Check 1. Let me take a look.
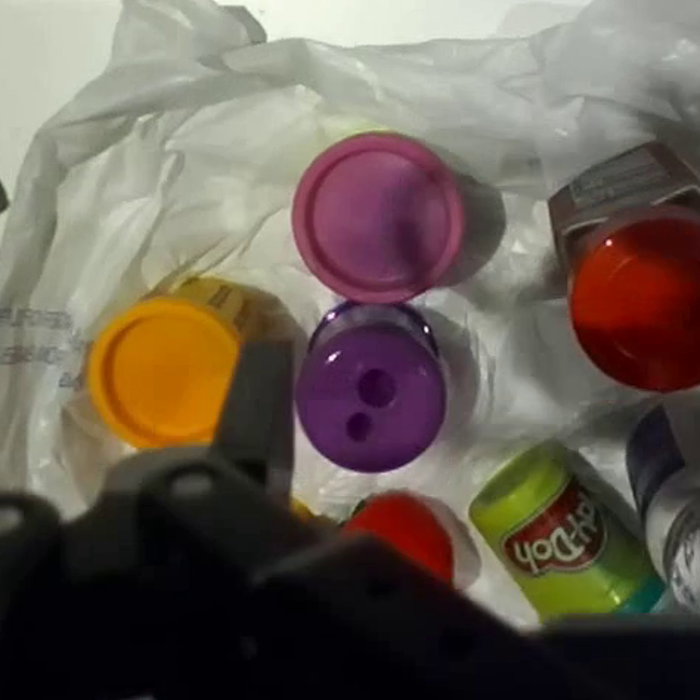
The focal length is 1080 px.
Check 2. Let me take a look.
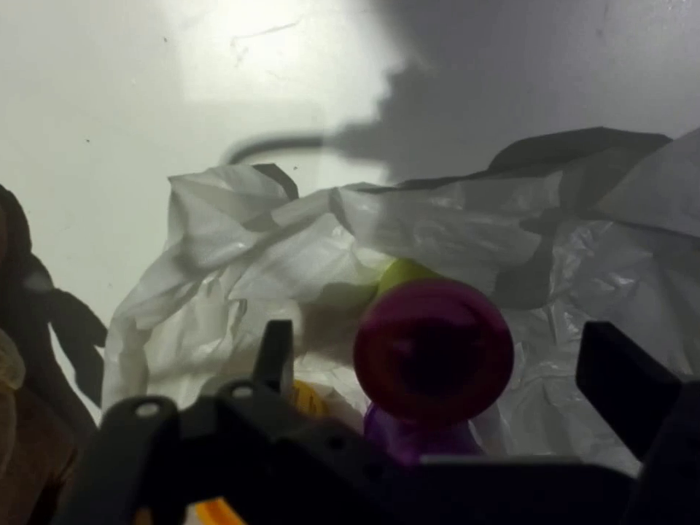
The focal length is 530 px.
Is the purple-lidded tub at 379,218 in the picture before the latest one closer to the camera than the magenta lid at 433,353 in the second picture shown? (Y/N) N
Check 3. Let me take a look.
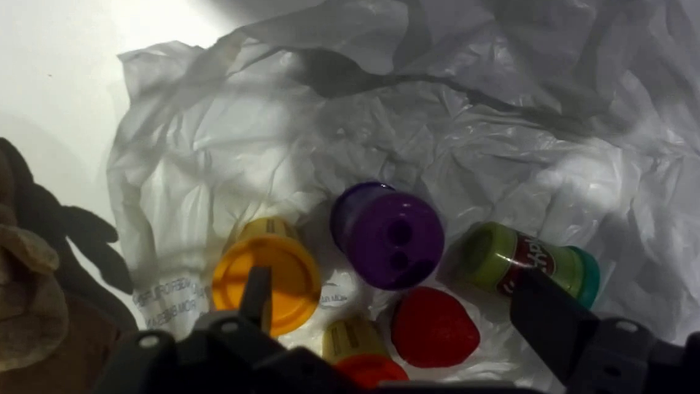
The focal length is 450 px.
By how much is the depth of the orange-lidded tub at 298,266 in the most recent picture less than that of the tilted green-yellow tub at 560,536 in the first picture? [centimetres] 13.6
